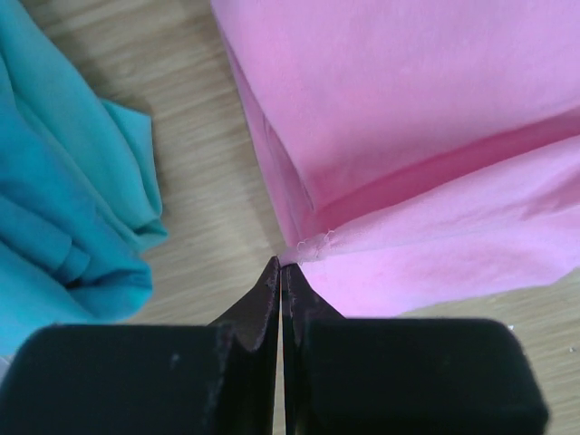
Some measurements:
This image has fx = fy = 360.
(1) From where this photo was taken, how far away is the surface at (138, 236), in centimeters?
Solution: 17.2 centimeters
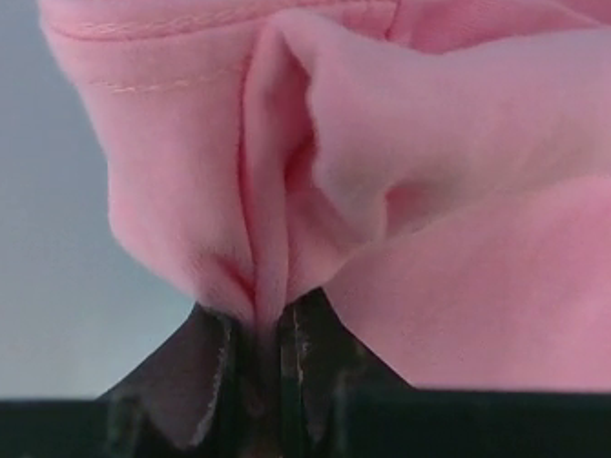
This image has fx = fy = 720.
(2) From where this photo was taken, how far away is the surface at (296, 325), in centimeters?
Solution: 10.9 centimeters
